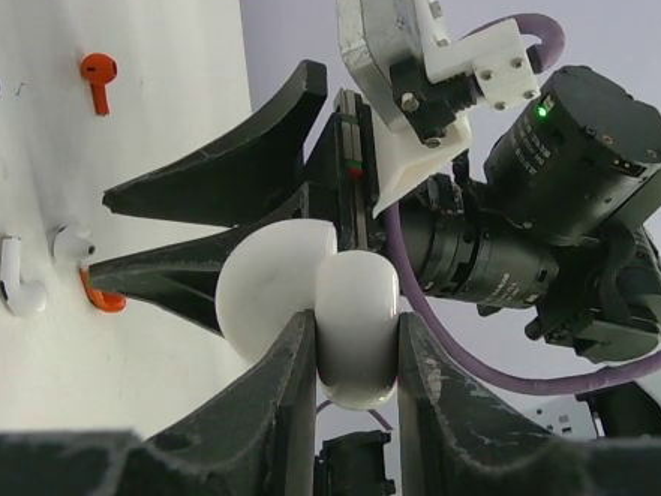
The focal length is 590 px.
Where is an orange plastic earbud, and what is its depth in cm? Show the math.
Location: (98, 68)
Edge pixels: (99, 53), (99, 114)
Span in pixels = 114 - 53 = 61 px
Actual span ≈ 3.2 cm
Depth = focal length · actual span / span in pixels = 590 · 3.2 / 61 = 31.0 cm
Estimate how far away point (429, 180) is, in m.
0.261
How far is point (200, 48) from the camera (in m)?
0.515
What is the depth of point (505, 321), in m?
0.843
